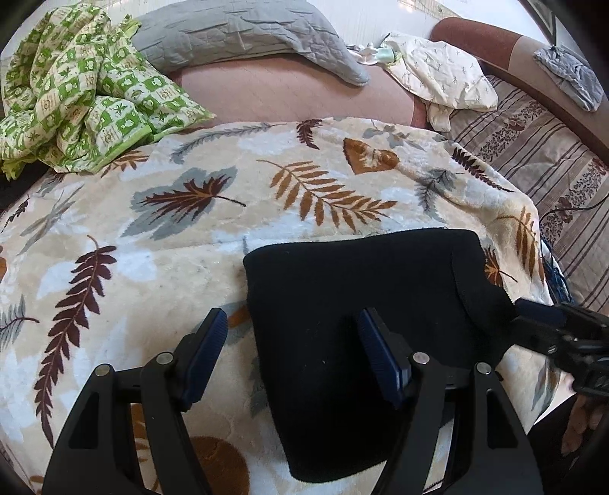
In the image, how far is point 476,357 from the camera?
4.21 inches

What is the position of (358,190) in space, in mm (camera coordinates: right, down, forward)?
(91, -80, 307)

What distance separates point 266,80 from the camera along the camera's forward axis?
434 mm

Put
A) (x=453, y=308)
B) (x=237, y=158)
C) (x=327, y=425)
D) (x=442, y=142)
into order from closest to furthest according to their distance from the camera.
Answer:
(x=327, y=425), (x=453, y=308), (x=237, y=158), (x=442, y=142)

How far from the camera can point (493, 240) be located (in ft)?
0.86

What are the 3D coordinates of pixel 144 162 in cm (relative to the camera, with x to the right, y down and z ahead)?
(-24.4, -14.1, 30.9)

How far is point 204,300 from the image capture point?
0.582ft

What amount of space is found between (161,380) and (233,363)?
0.09 meters

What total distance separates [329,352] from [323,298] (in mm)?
31

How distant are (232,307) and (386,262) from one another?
0.394 feet

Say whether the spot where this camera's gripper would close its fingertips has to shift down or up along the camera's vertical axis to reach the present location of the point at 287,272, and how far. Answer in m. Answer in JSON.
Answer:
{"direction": "up", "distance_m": 0.020}

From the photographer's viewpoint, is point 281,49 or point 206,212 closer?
point 206,212

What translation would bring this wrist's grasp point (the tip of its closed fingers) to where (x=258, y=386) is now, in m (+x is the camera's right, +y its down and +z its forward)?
(-0.023, 0.059, 0.007)

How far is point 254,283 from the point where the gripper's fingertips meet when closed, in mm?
29

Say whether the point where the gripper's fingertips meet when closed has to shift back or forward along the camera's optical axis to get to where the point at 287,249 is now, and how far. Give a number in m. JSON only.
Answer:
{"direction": "forward", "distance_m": 0.023}

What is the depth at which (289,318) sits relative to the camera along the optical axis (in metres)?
0.12

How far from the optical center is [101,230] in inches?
8.31

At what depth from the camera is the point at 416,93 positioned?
493 mm

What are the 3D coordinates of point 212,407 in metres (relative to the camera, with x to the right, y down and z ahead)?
(-0.053, 0.105, 0.123)

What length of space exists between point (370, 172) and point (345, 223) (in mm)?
146

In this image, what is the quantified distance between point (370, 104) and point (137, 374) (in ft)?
2.20

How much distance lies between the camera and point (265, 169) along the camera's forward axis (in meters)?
0.32

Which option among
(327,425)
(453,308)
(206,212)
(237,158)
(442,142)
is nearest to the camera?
(327,425)

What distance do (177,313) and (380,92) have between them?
25.98 inches

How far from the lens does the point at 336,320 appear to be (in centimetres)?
12.2

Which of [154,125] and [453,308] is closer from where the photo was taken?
[453,308]

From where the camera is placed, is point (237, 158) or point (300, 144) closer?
point (237, 158)
